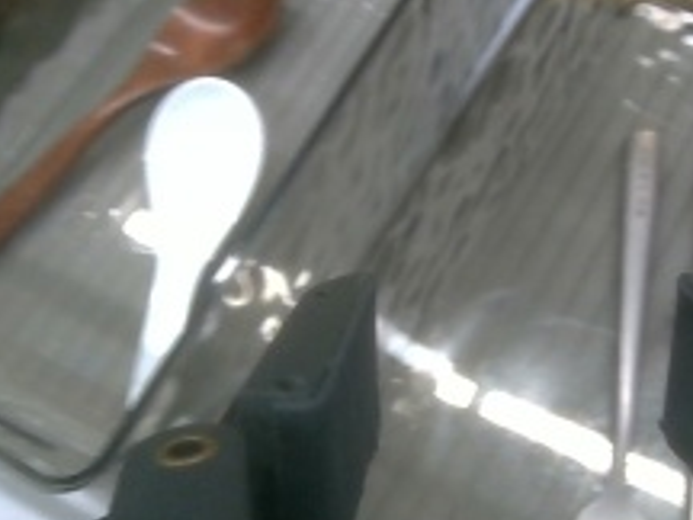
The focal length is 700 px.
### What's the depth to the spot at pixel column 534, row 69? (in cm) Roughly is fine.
21 cm.

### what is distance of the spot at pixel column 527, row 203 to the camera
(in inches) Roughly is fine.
10 in.

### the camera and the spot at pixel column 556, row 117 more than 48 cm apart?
No.

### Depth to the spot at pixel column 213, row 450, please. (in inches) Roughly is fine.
3 in.

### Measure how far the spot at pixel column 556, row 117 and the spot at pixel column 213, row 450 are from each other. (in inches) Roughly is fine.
9 in.

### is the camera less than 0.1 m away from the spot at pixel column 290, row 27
No.

